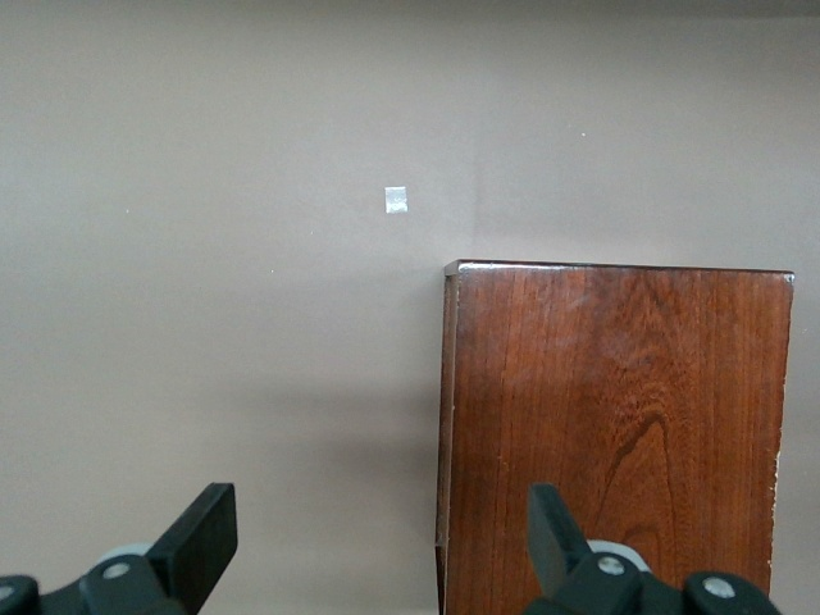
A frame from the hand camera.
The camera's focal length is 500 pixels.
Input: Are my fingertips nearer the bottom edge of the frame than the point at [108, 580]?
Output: No.
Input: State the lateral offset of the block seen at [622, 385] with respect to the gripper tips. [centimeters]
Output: My estimate is 16.9 centimeters right.
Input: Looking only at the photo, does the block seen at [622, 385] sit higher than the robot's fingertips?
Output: Yes.
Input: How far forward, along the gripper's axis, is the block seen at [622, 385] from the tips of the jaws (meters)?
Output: Approximately 0.214 meters.
